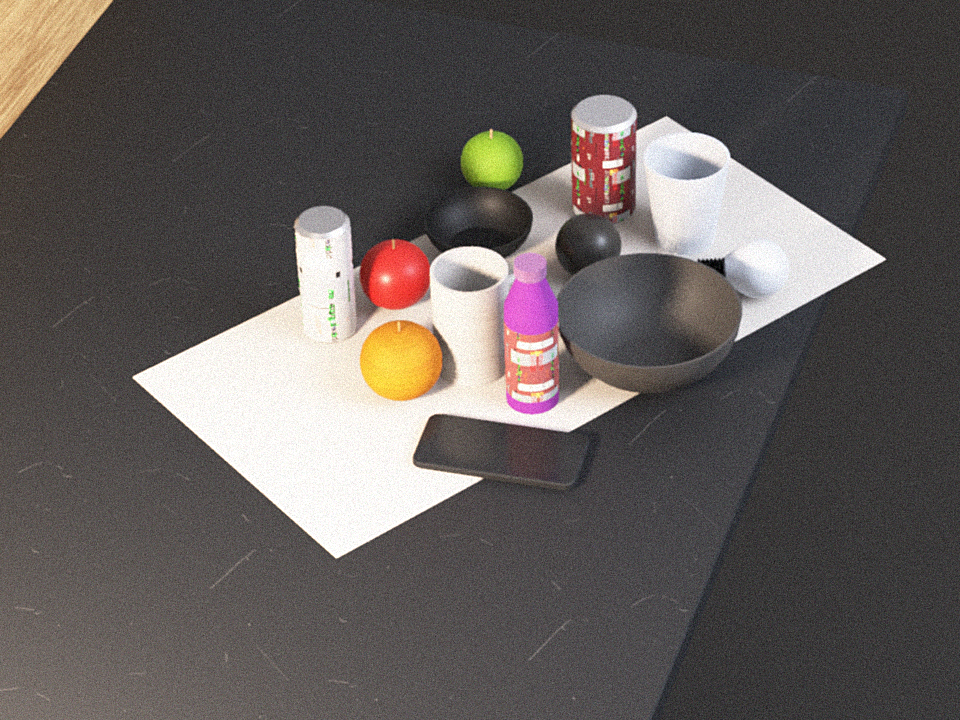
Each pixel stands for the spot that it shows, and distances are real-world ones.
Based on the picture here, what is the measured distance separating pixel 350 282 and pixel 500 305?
16.2 cm

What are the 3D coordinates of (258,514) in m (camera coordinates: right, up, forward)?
(-0.203, -0.141, 2.679)

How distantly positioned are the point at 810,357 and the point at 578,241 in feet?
3.70

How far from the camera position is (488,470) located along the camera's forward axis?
270.4 centimetres

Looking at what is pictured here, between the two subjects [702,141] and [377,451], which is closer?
[377,451]

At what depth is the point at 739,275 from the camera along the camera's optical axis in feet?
9.44

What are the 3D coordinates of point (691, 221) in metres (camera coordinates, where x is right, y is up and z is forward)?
(0.212, 0.139, 2.932)

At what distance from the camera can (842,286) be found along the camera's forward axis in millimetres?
4081

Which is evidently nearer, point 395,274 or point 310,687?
point 310,687

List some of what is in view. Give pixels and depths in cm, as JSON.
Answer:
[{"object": "bulb", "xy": [753, 268], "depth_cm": 286.9}]

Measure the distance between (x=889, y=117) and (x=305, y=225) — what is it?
28.15 inches

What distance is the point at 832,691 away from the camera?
347.3cm

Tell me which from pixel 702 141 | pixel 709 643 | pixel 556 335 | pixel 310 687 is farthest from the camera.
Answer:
pixel 709 643

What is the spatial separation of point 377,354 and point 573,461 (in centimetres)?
21.3

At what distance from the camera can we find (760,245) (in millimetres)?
2878

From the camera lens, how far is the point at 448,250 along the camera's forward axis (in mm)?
2930

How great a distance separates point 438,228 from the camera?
9.801ft

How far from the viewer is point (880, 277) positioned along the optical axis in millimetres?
4095
